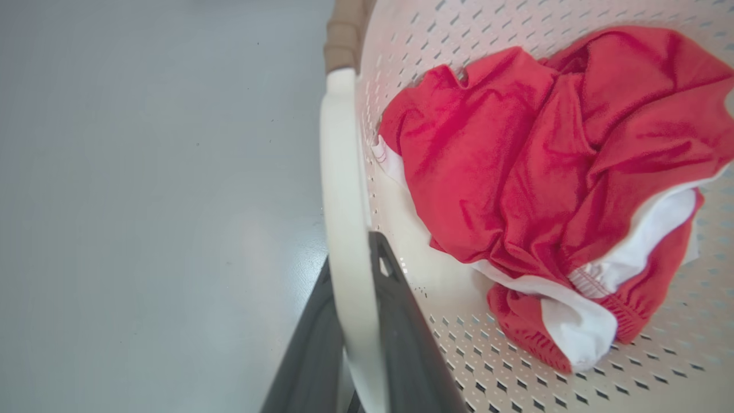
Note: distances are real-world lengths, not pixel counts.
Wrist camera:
Input: Can you estimate how far pixel [123, 256] is from pixel [434, 53]? Tell me briefly.
Output: Roughly 36.6 centimeters.
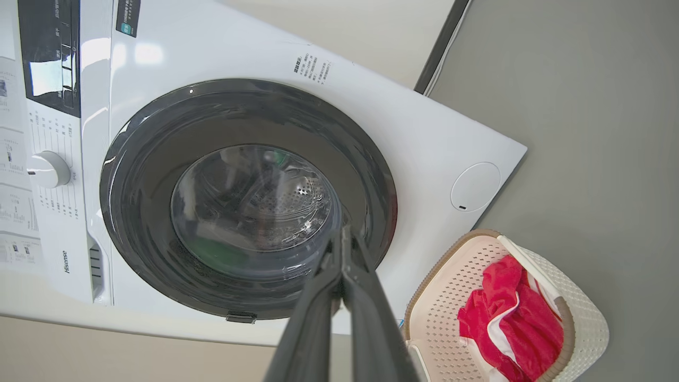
Input: Can you estimate how far pixel [447, 136] is from pixel [621, 178]? Tell me briefly.
Output: Roughly 25.7 centimeters.
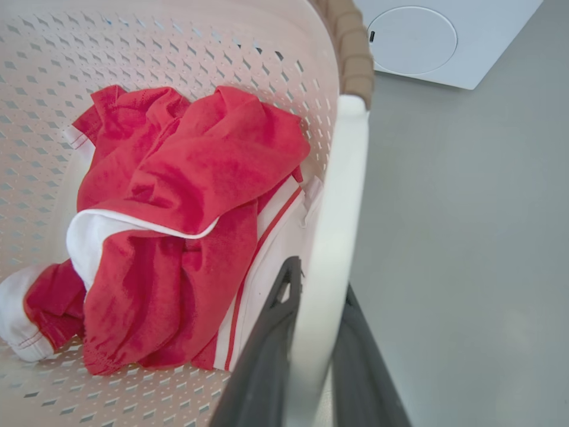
Input: Can you estimate how far pixel [155, 110] is from pixel [125, 143]? Tell me briefly.
Output: Roughly 3.5 centimeters.
